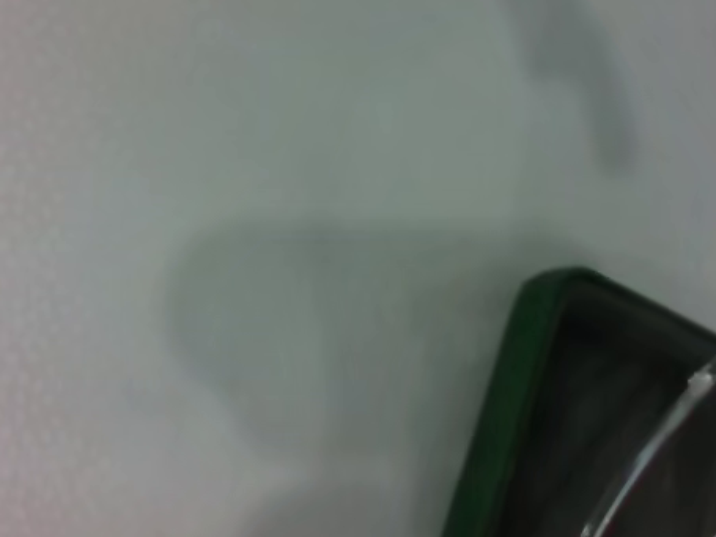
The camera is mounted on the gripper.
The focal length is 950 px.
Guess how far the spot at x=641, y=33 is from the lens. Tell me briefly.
Roughly 9 inches from the viewpoint.
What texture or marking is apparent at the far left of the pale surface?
A faint, fine mottling.
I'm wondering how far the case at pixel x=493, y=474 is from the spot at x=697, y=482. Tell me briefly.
It's about 2 inches.
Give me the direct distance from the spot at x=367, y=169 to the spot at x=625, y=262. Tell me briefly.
Around 3 inches, point to point.
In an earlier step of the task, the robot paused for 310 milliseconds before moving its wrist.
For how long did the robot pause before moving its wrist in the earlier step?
The robot paused for 310 milliseconds.
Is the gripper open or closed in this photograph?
The gripper is not visible.
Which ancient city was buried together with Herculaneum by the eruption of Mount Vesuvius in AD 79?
The ancient city of Pompeii was buried together with Herculaneum.
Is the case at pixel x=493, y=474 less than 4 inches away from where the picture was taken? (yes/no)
No.
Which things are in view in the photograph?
A dark object with a green rim and a thin, shiny, pale strip across it are in view against a pale grey surface with soft shadows.
